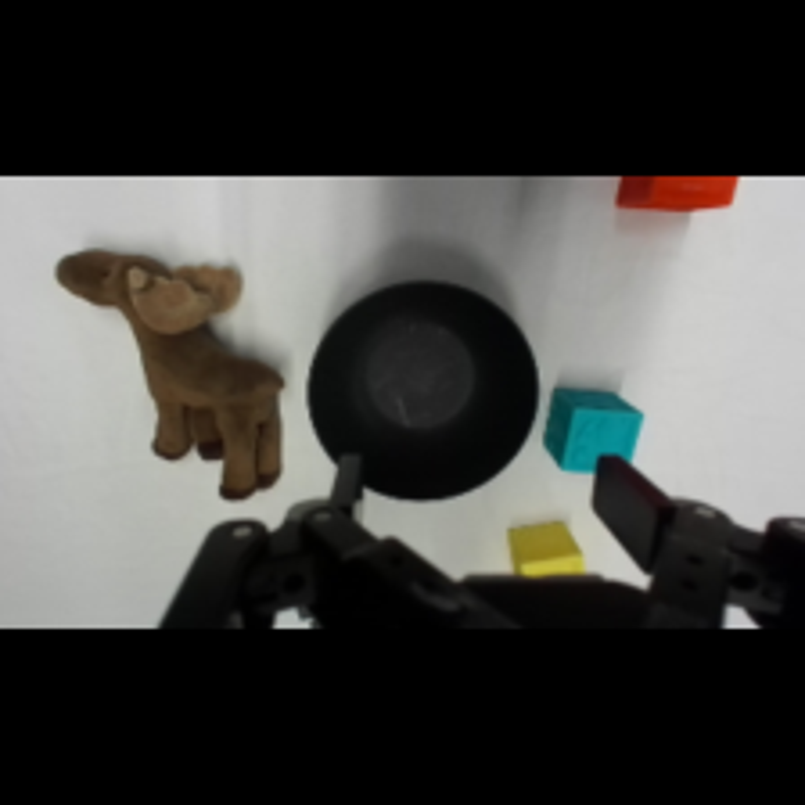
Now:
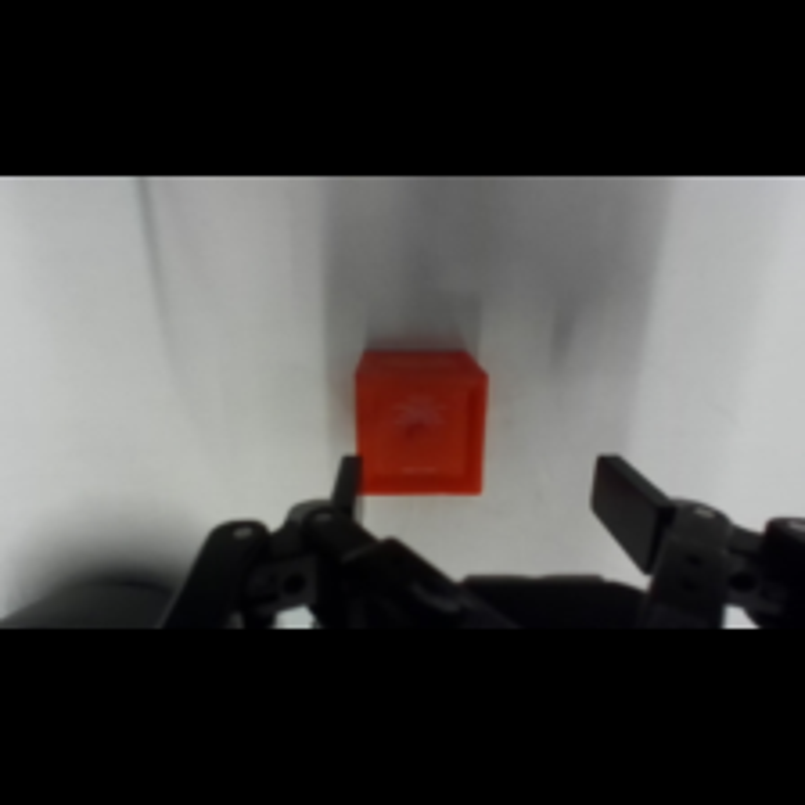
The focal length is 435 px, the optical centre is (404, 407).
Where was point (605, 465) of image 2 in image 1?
on the gripper
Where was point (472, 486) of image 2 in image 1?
[718, 201]
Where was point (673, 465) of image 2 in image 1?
out of view
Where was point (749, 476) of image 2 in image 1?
out of view
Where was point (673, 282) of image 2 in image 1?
out of view
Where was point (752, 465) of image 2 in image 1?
out of view
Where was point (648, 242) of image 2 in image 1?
out of view
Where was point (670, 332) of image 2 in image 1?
out of view
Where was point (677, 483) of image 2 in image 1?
out of view
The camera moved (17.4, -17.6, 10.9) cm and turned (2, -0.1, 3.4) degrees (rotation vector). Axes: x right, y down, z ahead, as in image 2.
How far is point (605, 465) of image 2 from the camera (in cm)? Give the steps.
In image 1: it moves with the camera, so can't triangulate
Depth by eye ~ 14.4 cm
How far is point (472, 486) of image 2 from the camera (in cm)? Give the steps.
In image 1: (718, 201)
Lens distortion: small
Corrected for the turn = (718, 201) rotated by (-2, 0.1, -3.4) degrees = (702, 201)
Disparity in y = 201 - 486 = -285 px
Pixels from centre = 201 - 407 = -206 px
Depth = (focal length * move down - pixels from centre * move ahead) / disparity = (435 * (-17.6) - (-206) * 10.9) / (-285) = (-7656 - (-2245.4)) / (-285) = -5410.6 / (-285) = 19.0 cm
